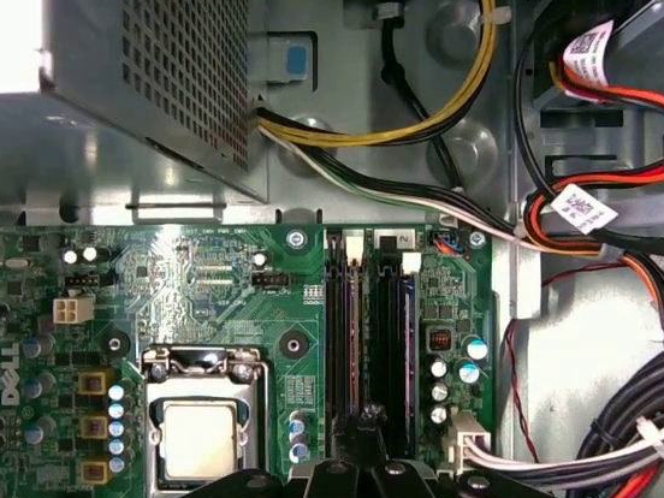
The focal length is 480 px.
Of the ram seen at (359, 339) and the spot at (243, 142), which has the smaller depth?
The spot at (243, 142)

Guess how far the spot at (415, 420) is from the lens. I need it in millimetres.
181 mm

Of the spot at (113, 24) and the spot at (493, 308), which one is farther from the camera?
The spot at (493, 308)

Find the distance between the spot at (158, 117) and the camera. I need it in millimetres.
87 mm

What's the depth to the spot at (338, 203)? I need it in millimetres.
203 mm

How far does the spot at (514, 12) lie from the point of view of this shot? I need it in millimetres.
197 mm

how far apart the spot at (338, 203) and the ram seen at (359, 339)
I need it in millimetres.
57 mm

